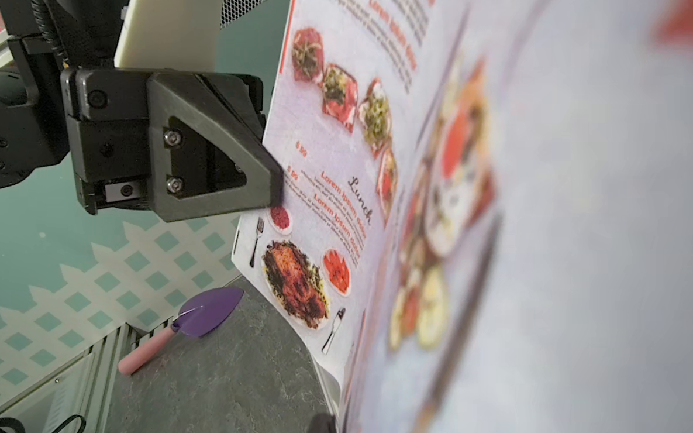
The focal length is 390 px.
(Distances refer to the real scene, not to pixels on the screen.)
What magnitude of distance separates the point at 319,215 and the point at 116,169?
0.367 feet

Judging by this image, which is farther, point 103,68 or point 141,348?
point 141,348

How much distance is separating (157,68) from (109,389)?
596 millimetres

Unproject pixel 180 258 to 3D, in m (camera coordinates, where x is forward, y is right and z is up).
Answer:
(0.700, -0.299, -0.071)

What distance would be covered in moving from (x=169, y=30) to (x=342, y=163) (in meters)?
0.116

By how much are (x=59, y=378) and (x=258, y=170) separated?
2.510 feet

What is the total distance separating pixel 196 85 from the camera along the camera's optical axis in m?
0.189

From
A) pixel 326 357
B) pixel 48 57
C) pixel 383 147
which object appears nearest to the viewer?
pixel 383 147

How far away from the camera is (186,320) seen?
61.0cm

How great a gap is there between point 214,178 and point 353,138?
9.7cm

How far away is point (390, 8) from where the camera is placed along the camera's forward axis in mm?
115

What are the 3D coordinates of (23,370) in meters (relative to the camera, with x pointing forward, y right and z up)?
(0.691, -0.583, -0.259)

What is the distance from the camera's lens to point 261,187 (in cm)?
16.9

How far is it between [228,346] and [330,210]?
467 mm

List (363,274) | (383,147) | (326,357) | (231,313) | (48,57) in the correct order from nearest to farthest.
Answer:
(383,147)
(363,274)
(326,357)
(48,57)
(231,313)

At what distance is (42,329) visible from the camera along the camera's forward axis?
671mm

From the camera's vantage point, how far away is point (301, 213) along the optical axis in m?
0.165

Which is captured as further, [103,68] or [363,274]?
[103,68]

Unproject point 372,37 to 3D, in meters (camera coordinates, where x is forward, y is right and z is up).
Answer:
(0.125, 0.008, 0.053)

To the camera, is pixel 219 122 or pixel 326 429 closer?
pixel 326 429

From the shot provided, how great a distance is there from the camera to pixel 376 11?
12.1 centimetres

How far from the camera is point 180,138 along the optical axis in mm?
191

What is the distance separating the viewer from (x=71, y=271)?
64.6 cm
